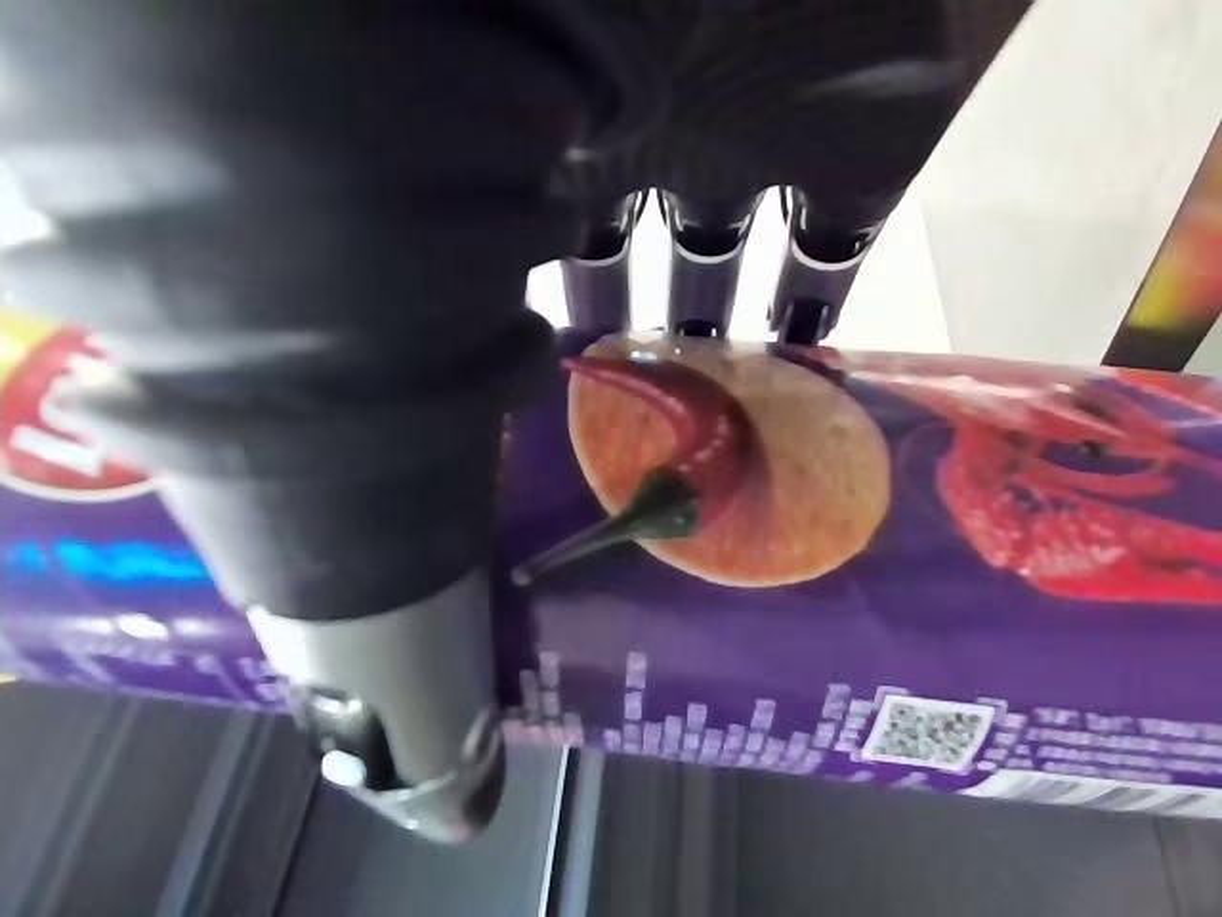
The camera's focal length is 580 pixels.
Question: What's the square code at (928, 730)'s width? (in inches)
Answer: Maybe 0.6 inches.

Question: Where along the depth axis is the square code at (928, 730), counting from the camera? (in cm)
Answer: The square code at (928, 730) sits about 8.3 centimeters away.

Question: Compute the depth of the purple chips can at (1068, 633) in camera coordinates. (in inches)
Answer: That's 3.2 inches.

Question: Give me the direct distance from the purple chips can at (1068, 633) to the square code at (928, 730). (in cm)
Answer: Straight line: 2.3 centimeters.

